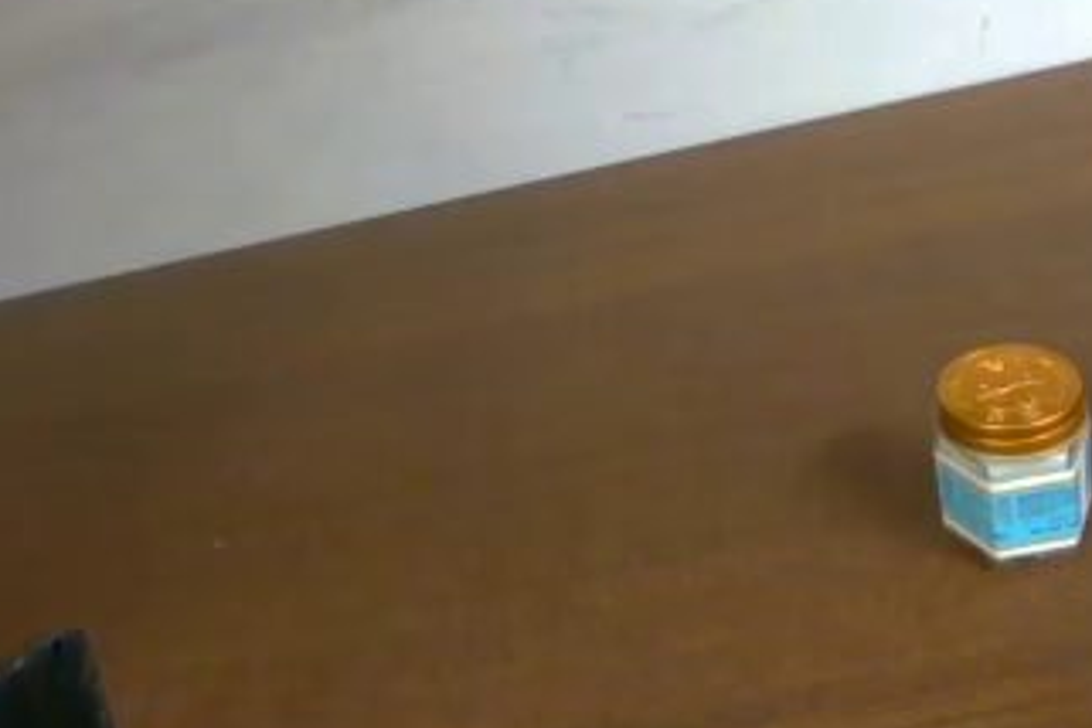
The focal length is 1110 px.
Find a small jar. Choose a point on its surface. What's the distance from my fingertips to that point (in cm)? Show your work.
Where the fingertips would meet: pixel (642, 683), depth ≈ 9.5 cm
Small jar: pixel (1015, 474), depth ≈ 30.0 cm
Forward = object depth - fingertip depth = 30.0 - 9.5 = 20.5 cm
Right of the fingertips ≈ 9.9 cm
Down from the fingertips ≈ 1.6 cm
Straight-line distance = sqrt(forward^2 + right^2 + down^2) = sqrt(20.5^2 + 9.9^2 + 1.6^2) = 22.8 cm
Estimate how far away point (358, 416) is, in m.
0.467
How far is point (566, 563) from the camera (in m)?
0.363
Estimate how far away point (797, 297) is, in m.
0.468
